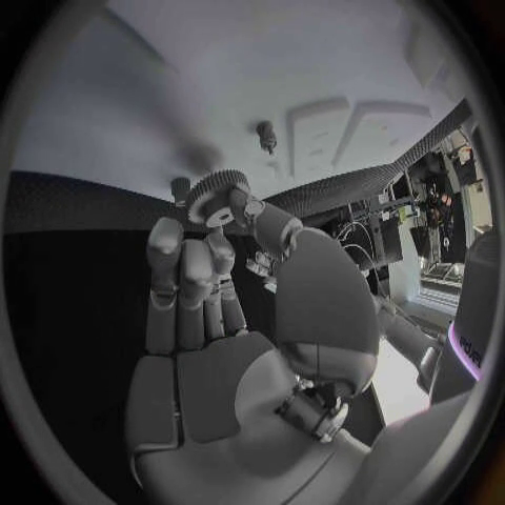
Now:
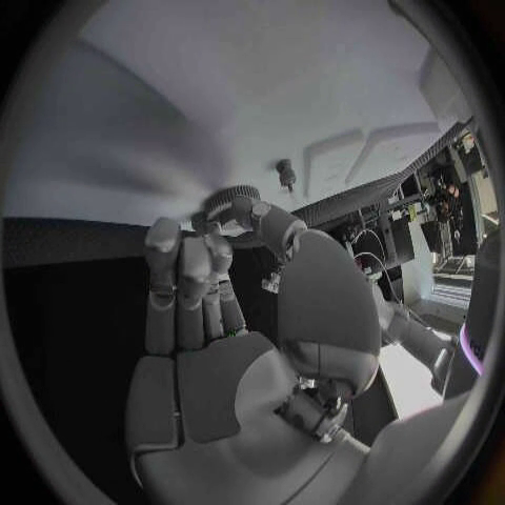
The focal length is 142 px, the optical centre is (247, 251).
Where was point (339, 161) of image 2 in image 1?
[324, 131]
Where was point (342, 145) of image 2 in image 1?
[326, 111]
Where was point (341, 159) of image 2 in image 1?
[326, 128]
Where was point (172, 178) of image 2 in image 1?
[149, 132]
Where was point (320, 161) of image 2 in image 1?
[303, 127]
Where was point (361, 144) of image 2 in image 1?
[347, 113]
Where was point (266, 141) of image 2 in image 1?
[245, 97]
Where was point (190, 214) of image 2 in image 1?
[170, 180]
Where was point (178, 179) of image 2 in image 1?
[155, 134]
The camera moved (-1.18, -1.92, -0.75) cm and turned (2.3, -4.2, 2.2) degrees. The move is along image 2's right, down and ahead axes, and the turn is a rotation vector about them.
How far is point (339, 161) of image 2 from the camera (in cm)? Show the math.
Same point in image 1: (324, 131)
Lens distortion: too large to triangulate
Depth by eye ≈ 10.8 cm
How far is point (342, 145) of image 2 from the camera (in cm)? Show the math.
Same point in image 1: (326, 111)
Lens distortion: too large to triangulate
Depth by eye ≈ 8.7 cm
